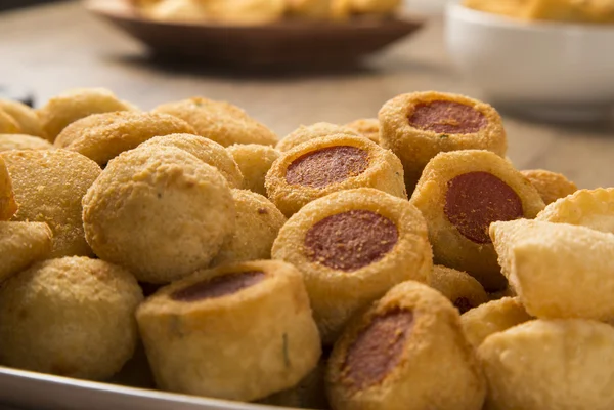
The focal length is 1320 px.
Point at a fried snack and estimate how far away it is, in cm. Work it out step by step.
Pixel: (232, 334)
Edge pixels: (144, 340), (314, 324)
Size in the image = sqrt((314 - 144)^2 + (340 - 324)^2) = 171 px
True size: about 3.7 cm
Depth = focal length * true size / size in the image = 1320 * 3.7 / 171 = 28.6 cm
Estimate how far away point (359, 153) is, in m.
0.35
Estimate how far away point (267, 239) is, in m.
0.33
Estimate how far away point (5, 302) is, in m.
0.31
